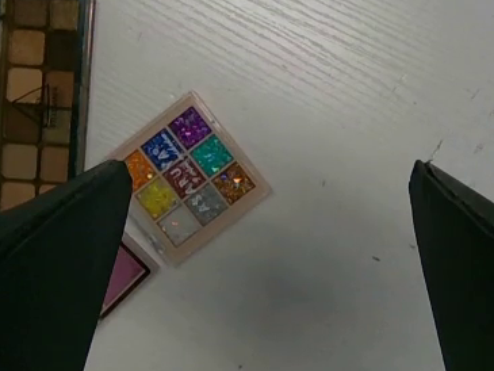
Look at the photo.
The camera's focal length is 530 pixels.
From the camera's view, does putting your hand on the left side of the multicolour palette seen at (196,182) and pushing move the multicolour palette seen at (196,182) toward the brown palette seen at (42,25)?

no

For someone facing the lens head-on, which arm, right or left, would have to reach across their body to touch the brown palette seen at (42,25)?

left

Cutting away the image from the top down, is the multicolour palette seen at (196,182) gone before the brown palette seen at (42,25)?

no

